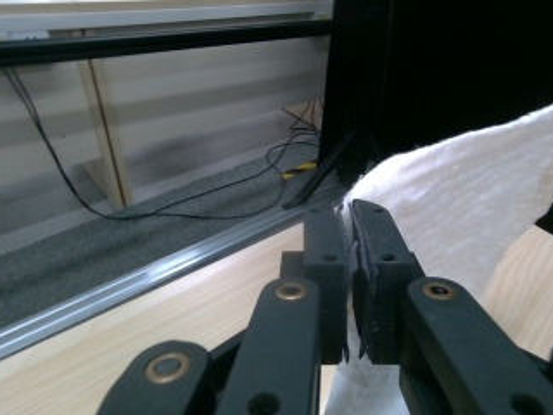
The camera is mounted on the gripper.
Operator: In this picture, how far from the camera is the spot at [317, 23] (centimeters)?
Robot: About 132.7 centimeters.
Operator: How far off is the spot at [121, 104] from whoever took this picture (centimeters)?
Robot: About 134.1 centimeters.
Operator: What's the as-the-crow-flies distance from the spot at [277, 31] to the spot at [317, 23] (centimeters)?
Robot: About 16.2 centimeters.
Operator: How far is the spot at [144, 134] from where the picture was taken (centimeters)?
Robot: About 145.8 centimeters.
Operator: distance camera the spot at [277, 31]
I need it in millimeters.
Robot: About 1277 millimeters.
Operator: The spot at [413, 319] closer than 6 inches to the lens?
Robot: Yes.
